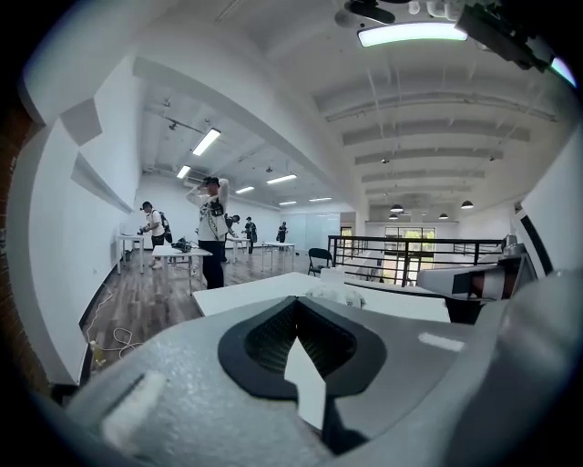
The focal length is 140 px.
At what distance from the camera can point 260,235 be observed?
5.492 metres

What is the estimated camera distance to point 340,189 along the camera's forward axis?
3.074 meters

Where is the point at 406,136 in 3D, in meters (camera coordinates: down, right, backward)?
(-2.110, 2.540, -2.189)

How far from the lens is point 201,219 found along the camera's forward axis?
5.122 ft

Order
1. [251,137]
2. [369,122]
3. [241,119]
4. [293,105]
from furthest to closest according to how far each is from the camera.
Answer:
[251,137], [369,122], [293,105], [241,119]

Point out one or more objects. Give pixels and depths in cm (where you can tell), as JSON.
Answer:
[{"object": "chair", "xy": [318, 260]}, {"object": "pack", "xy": [334, 293], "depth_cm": 36.7}]

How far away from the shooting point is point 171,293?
151.5cm

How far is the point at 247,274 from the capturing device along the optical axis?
9.847ft

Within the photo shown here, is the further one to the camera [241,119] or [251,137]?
[251,137]

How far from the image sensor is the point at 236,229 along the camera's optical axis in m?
5.431

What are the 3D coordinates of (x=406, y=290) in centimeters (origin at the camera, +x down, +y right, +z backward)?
(102.1, 193.1, -184.2)

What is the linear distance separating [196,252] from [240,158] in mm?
3500

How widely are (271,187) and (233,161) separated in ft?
6.125

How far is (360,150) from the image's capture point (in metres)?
3.545

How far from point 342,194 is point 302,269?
89.64 inches

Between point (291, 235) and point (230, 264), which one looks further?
point (291, 235)

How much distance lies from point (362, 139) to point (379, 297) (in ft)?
11.838

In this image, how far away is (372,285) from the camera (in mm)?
2209
